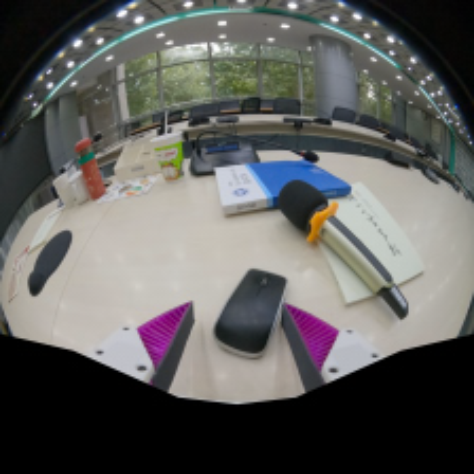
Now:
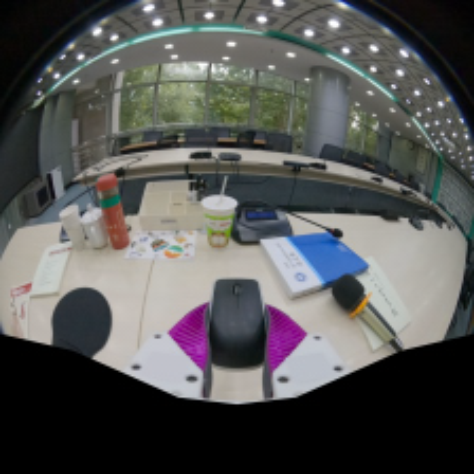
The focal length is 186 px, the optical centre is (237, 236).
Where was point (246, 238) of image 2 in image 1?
[201, 168]
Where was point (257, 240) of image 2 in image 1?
[212, 169]
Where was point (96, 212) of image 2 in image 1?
[78, 173]
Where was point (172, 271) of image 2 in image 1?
[125, 204]
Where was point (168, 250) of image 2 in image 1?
[130, 190]
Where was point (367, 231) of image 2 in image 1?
[364, 168]
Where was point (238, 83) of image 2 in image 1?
[241, 58]
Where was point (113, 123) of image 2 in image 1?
[122, 112]
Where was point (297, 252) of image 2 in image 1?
[250, 173]
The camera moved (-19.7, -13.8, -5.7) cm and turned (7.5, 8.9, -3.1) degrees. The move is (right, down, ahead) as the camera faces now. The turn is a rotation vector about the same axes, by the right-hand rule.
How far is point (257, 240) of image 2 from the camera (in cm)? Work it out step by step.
Same point in image 1: (212, 169)
Lens distortion: small
With the camera's turn undone = (212, 169) rotated by (-7.5, -8.9, 3.1) degrees = (186, 192)
Shift in x = 186 - 257 = -71 px
Pixels from centre = 186 - 237 = -51 px
Depth = (focal length * move right - pixels from centre * move ahead) / shift = (186 * (-19.7) - (-51) * (-5.7)) / (-71) = (-3664.2 - 290.7) / (-71) = -3954.9 / (-71) = 55.7 cm
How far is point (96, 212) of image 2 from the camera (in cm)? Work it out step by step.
Same point in image 1: (78, 173)
Lens distortion: too large to triangulate
Estimated depth ≈ 43.4 cm
